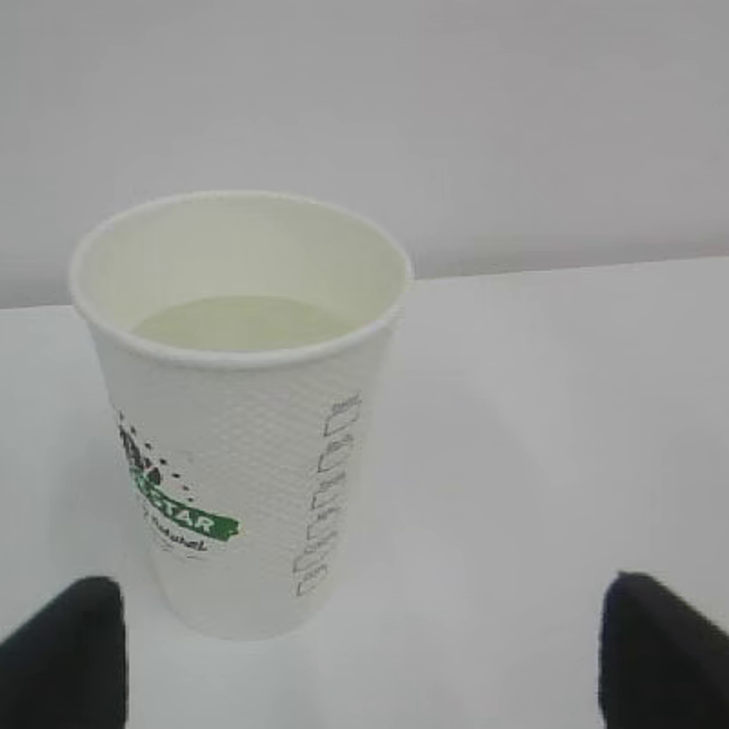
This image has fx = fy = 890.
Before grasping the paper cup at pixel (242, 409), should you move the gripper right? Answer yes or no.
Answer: no
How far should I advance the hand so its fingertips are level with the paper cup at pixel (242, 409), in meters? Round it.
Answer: 0.09 meters
